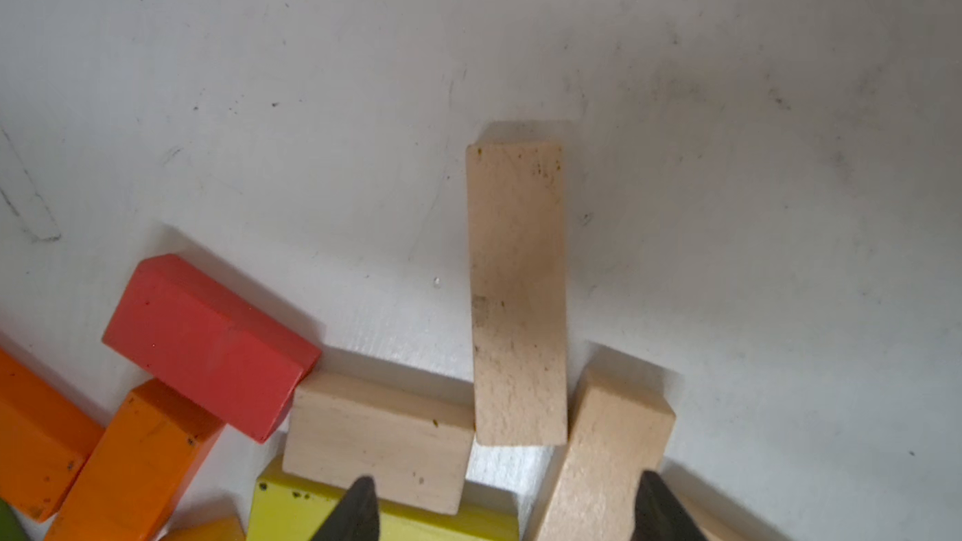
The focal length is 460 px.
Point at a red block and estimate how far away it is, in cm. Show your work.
Position in the image: (211, 344)
Opposite edges: (125, 289), (291, 398)
Size in pixels = sqrt((291 - 125)^2 + (398 - 289)^2) = 199 px
Actual size: about 6.0 cm
Depth = focal length * actual size / size in pixels = 460 * 6.0 / 199 = 13.9 cm
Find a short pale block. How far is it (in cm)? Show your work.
Position in the image: (379, 443)
Opposite edges: (289, 417), (468, 464)
Size in pixels = sqrt((468 - 289)^2 + (464 - 417)^2) = 185 px
Actual size: about 6.1 cm
Depth = focal length * actual size / size in pixels = 460 * 6.1 / 185 = 15.2 cm
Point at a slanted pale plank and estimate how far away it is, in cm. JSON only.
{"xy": [589, 509], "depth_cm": 15.9}
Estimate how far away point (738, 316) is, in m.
0.161
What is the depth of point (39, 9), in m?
0.151
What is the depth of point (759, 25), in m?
0.153
